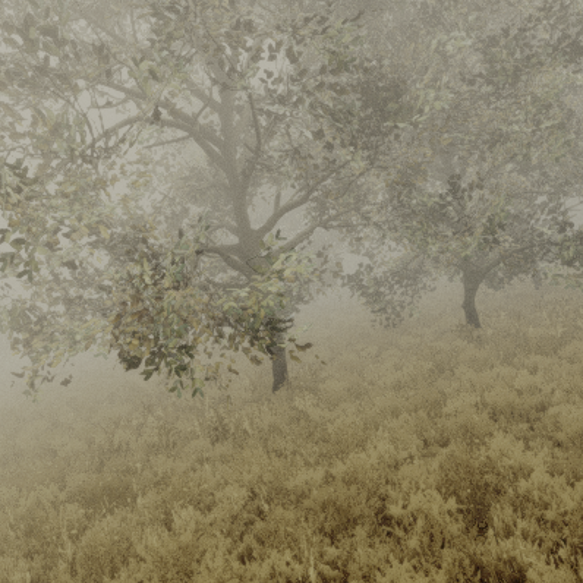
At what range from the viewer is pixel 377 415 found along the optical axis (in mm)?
8219

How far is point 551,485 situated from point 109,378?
1726cm

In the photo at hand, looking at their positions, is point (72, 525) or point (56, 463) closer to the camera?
point (72, 525)

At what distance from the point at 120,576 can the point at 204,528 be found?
3.13 ft

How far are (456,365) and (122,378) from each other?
1283cm

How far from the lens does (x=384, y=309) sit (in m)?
15.4

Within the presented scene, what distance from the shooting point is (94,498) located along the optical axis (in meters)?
6.63

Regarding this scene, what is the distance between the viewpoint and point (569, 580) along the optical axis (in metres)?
3.60

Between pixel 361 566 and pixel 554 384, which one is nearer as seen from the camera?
pixel 361 566

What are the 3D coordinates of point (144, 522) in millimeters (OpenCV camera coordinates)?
(-1884, 2911, 5960)

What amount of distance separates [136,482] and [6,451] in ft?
17.9

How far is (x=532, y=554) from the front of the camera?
4.12 m

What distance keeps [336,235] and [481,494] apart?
91.2ft

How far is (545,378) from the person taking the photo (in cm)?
872

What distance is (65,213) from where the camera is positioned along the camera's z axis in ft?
22.7

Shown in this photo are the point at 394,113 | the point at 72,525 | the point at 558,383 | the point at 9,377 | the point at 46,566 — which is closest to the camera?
the point at 46,566

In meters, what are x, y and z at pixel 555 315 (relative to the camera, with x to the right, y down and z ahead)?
(7.47, 0.66, 13.85)

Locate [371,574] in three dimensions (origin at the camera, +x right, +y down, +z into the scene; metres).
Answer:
(0.68, 2.47, 4.25)

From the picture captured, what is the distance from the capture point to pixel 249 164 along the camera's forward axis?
10443 mm

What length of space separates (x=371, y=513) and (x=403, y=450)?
1.47m

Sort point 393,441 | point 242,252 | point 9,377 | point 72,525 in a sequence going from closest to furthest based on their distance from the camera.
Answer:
point 72,525 < point 393,441 < point 242,252 < point 9,377

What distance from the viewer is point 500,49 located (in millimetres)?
9269

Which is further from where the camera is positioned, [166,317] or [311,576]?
[166,317]
